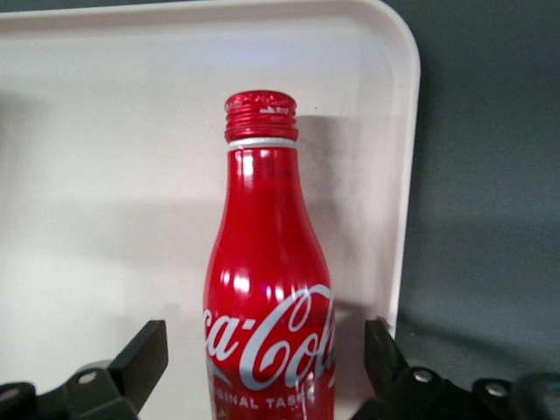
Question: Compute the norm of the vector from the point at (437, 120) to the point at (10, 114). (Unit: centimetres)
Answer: 24.6

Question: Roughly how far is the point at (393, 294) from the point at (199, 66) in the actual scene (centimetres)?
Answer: 14.8

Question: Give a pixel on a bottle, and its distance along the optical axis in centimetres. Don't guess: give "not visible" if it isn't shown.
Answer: (269, 298), 11.8 cm

